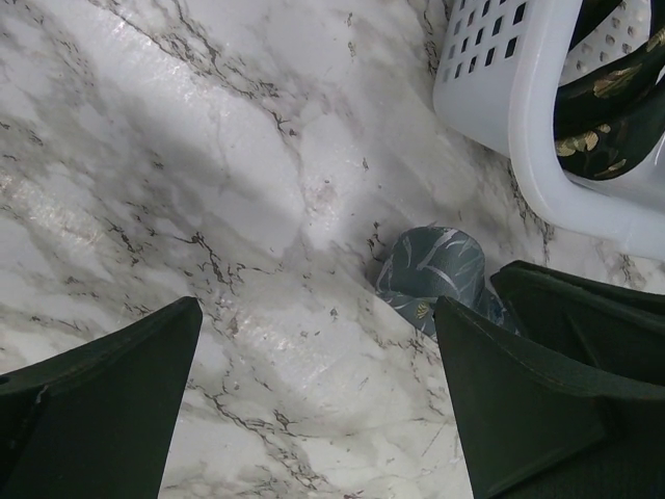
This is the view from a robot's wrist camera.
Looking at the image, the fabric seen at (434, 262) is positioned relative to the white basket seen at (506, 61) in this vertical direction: down.
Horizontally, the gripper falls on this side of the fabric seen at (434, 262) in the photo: left
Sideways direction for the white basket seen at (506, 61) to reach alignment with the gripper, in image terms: left.
